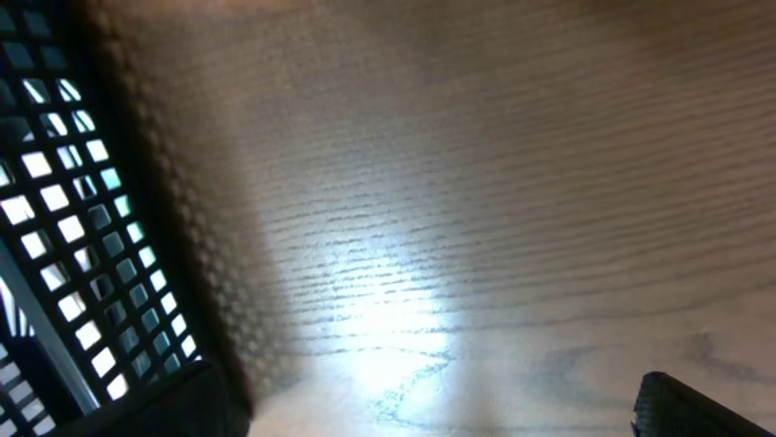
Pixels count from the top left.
The gripper must shift which way to line up with the black basket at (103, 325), left or right?
Left
What depth would a depth sensor at the camera report for the black basket? In m, please.
0.164 m
